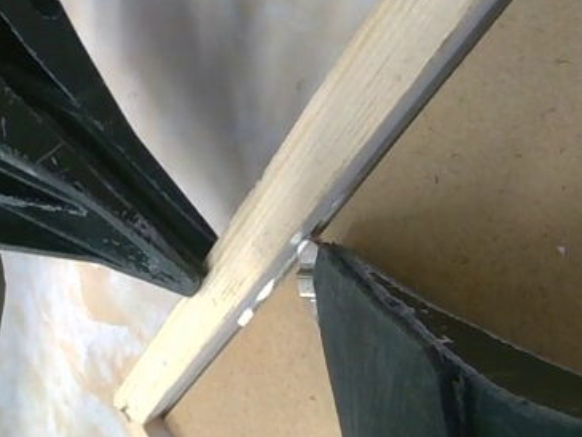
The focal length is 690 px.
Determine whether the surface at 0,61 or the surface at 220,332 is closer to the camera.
It looks like the surface at 0,61 is nearer.
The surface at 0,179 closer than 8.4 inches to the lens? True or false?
True.
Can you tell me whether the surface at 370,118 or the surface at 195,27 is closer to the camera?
The surface at 370,118 is in front.
